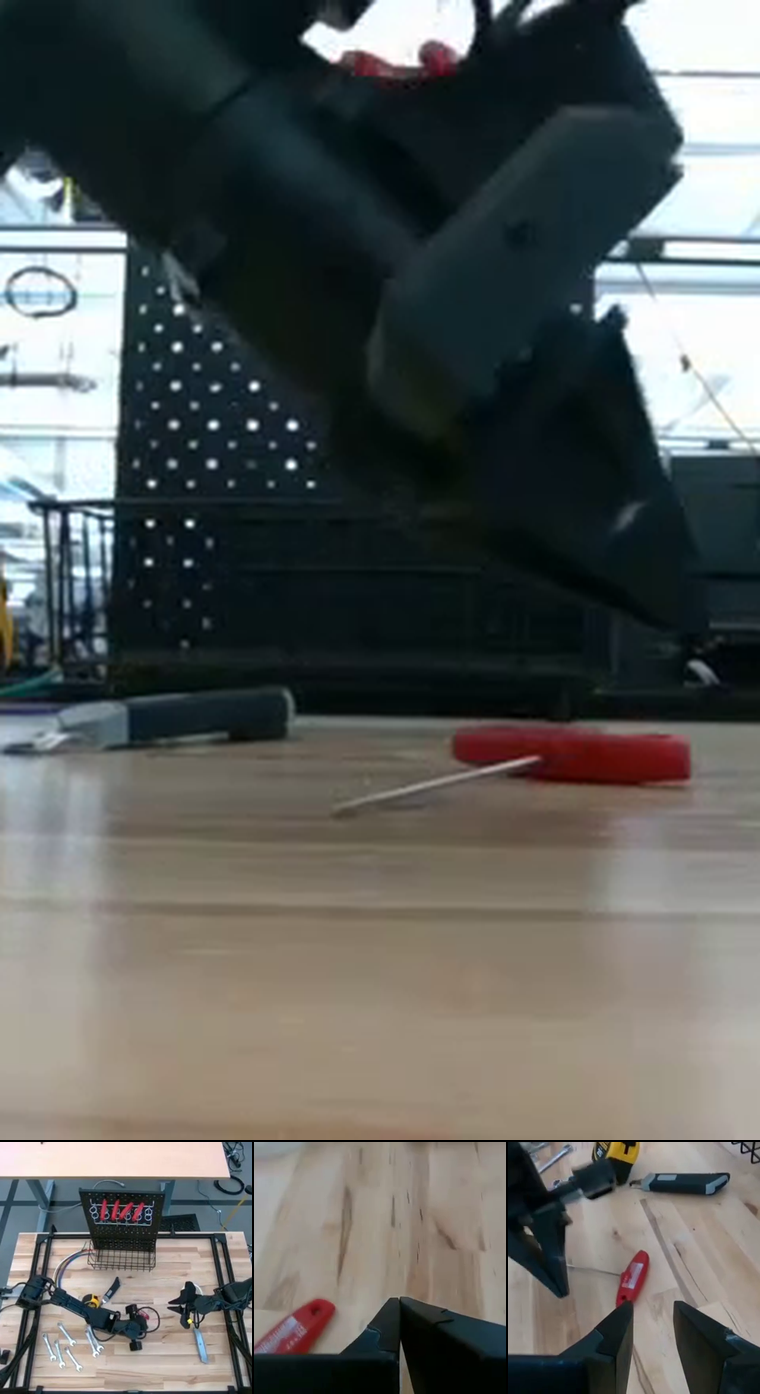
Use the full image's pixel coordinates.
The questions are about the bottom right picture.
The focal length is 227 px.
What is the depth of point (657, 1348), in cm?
22.2
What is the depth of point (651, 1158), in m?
0.41
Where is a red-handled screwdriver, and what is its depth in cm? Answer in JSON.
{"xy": [632, 1277], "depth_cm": 25.8}
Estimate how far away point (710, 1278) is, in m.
0.26
